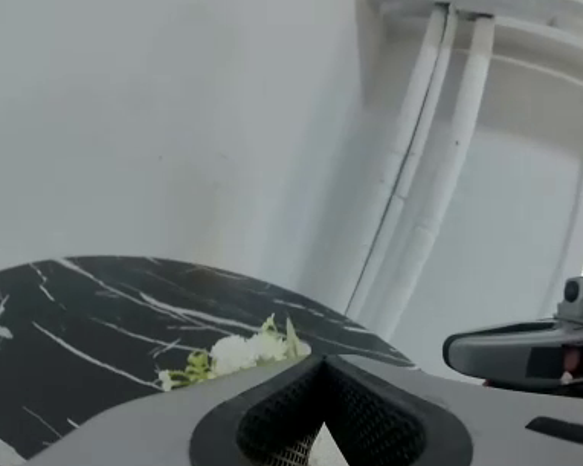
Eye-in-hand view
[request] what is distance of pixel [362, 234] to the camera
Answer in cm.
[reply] ~76.7 cm
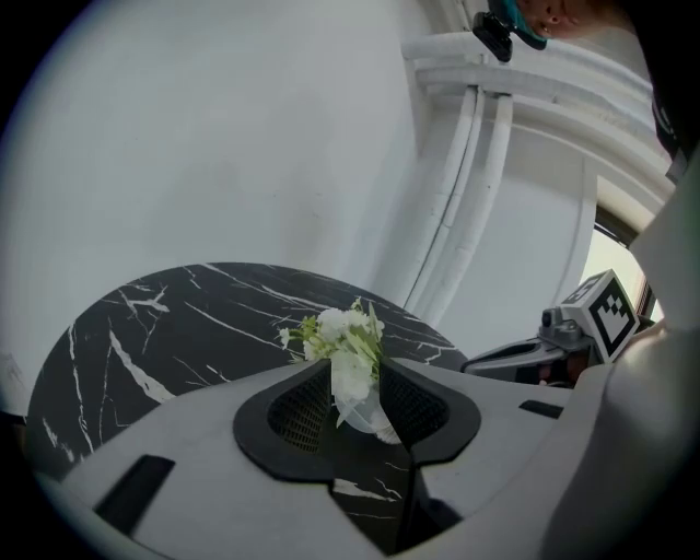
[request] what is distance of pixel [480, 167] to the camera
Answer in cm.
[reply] ~56.3 cm
